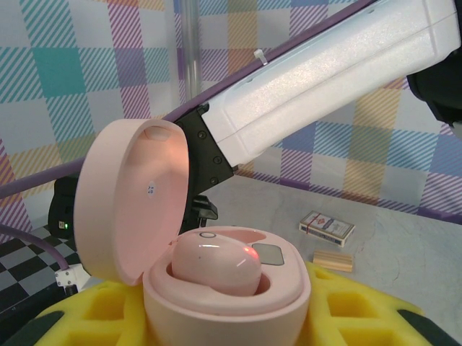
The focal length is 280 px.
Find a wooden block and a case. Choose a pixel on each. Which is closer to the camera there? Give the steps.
Wooden block: at (333, 260), depth ~ 45.7 cm
Case: at (238, 306), depth ~ 5.0 cm
Compare the depths: 5.0 < 45.7
Closer to the camera: case
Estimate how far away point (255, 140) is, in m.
0.209
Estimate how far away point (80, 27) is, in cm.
56.4
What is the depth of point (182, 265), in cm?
6.1
